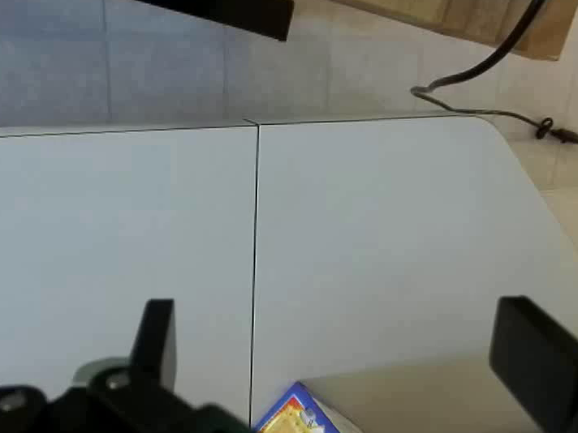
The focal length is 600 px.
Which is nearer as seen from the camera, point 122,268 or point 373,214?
point 122,268

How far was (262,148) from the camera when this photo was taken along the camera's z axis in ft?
1.588

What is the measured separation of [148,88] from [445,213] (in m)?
0.752

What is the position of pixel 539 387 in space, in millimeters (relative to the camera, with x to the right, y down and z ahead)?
(58, 40, 143)

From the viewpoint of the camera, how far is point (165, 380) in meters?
0.127

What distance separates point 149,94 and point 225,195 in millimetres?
747

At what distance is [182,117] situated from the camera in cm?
120.2

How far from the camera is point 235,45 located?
120.4 cm

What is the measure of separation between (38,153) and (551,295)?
55.5cm

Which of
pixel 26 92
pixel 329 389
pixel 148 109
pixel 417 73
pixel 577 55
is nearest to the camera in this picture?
pixel 329 389

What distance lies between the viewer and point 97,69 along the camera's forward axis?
1.103 meters

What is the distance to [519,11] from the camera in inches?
24.36

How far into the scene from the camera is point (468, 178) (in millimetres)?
585

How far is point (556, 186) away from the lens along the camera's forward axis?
5.712ft

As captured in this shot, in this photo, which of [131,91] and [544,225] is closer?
[544,225]

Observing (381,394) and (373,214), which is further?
(381,394)

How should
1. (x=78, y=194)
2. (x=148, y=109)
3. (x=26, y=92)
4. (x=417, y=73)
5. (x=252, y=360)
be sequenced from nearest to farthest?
(x=78, y=194) < (x=252, y=360) < (x=26, y=92) < (x=148, y=109) < (x=417, y=73)

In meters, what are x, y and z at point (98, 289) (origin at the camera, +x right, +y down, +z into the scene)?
(-0.151, 0.058, 0.458)

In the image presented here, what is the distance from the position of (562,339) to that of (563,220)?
1.420m

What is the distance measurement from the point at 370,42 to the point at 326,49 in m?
0.106

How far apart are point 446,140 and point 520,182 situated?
0.106 metres

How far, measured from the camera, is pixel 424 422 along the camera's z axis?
659mm

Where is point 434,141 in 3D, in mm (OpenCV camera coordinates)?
(129, -67, 555)
